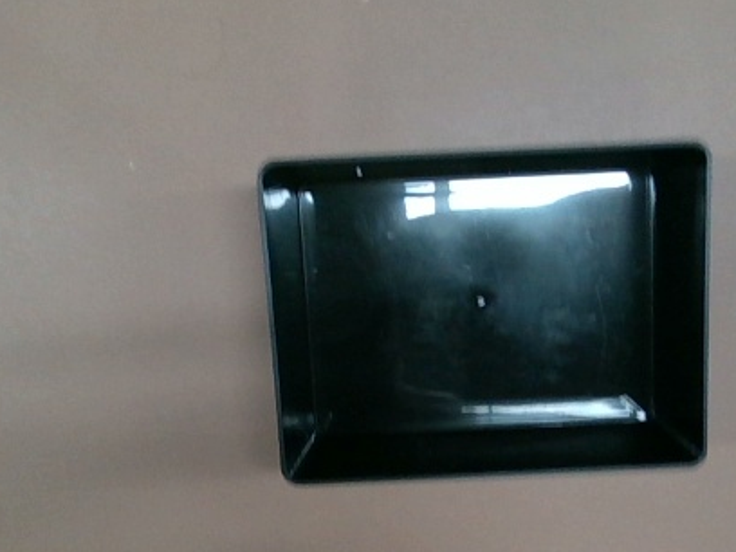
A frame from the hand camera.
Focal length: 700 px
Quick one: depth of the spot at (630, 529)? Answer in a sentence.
The spot at (630, 529) appears at a camera distance of 0.594 m.
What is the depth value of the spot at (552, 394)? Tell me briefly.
The spot at (552, 394) is at a depth of 0.587 m.
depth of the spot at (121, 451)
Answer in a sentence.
From the viewpoint of this photo, the spot at (121, 451) is 0.639 m away.
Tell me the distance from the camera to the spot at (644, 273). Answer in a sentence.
From the viewpoint of this photo, the spot at (644, 273) is 0.571 m away.
